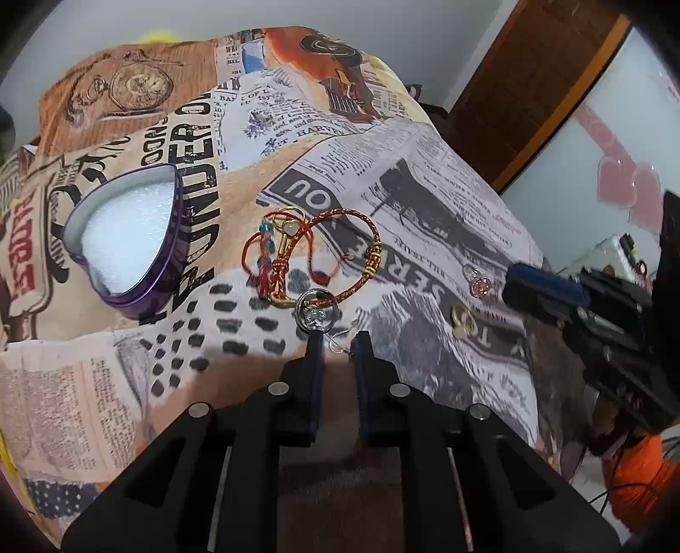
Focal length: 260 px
- Tell me how far into the scene pixel <248, 256> sits, measured from the camera.
- 12.8cm.
- Tell me how far into the scene pixel <164, 300> sits, measured from the camera.
- 13.3cm.
- Tell me how far into the scene pixel <295, 69> sits, measured from the camera.
- 40.7cm.
- Tell me how far into the scene pixel <193, 138> sits, measured from the camera.
- 19.2cm.
- Tell me how far into the scene pixel <237, 289> sits, measured from the camera.
- 11.9cm.
- Tell me how far into the scene pixel <165, 109> sits, measured from the camera.
- 29.5cm.
